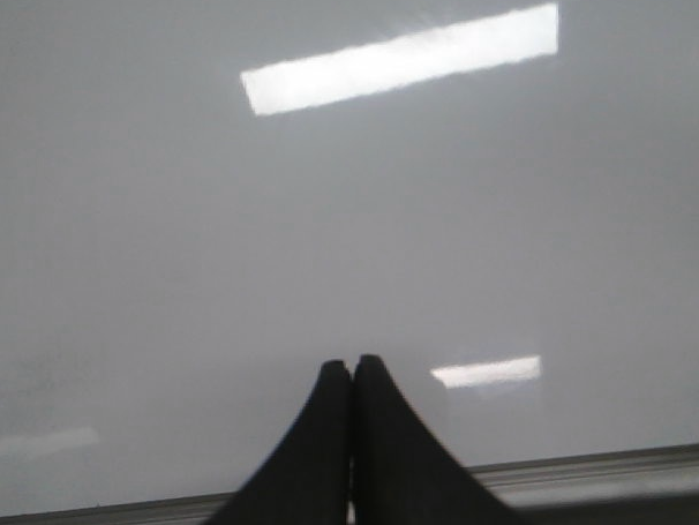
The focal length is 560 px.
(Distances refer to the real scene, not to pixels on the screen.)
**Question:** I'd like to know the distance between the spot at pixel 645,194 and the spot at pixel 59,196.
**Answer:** 278 millimetres

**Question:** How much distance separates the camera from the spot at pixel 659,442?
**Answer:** 235 millimetres

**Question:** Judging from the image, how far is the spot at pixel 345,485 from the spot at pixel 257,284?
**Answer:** 197 millimetres

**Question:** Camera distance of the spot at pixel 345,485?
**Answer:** 73 millimetres

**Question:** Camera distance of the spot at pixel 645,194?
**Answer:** 252 millimetres

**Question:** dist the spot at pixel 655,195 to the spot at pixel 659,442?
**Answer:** 105 millimetres

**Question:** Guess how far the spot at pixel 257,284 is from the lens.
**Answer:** 264 millimetres

